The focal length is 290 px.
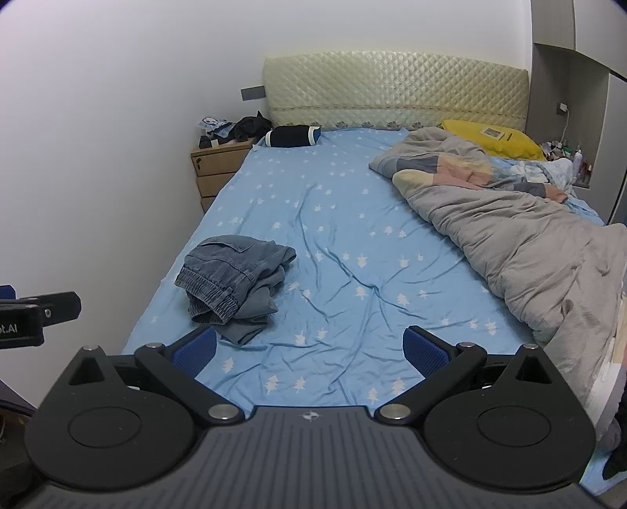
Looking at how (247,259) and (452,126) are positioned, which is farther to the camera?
(452,126)

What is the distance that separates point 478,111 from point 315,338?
69.62 inches

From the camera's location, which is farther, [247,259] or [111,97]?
[111,97]

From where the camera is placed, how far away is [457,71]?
1.408 metres

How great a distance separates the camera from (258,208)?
1076 millimetres

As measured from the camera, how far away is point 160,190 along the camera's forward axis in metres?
1.391

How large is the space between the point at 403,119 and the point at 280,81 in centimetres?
81.3

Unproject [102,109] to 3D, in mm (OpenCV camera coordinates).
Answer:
(-892, -601, 884)

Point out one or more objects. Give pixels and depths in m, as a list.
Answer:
- jeans (233,284): 0.625 m
- headboard (396,88): 1.558 m

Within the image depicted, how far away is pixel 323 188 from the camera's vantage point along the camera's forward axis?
1.152m

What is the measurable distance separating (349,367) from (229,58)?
77.52 inches

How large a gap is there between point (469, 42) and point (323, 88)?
102.8 centimetres

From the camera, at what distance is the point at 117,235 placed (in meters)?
1.096

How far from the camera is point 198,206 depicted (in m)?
1.811

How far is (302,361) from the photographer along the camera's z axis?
1.891 feet

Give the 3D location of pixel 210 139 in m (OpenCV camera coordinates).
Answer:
(-0.657, -0.720, 1.686)

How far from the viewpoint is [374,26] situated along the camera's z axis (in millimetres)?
1378

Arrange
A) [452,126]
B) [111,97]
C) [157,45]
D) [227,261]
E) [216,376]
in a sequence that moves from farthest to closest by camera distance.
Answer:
[452,126] → [157,45] → [111,97] → [227,261] → [216,376]
